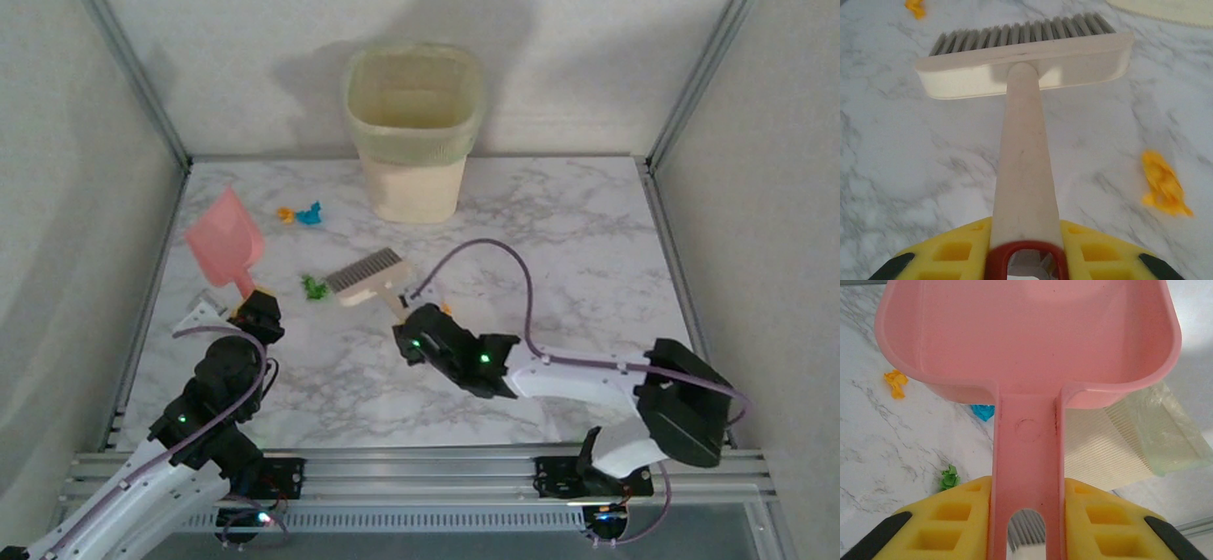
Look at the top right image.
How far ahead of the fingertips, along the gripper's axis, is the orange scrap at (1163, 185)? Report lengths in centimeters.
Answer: 8.5 centimeters.
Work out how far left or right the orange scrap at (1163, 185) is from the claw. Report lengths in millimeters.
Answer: 110 millimeters to the right.
